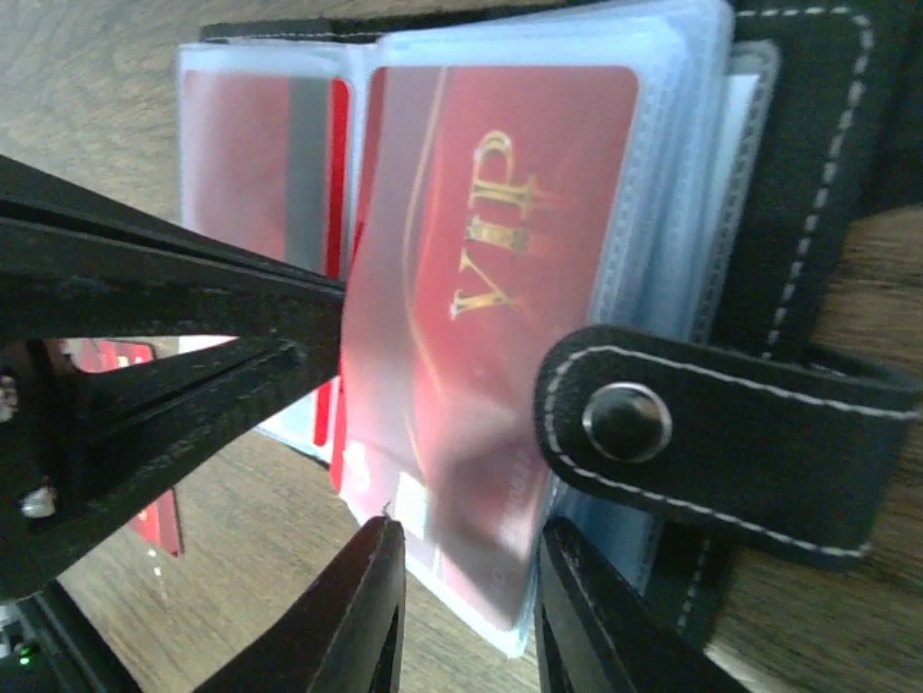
Say whether the VIP card appears up or down from the metal snap in the image. Answer in JSON.
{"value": "up"}

Is the metal snap to the left of the parallel jaws? Answer in JSON.
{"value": false}

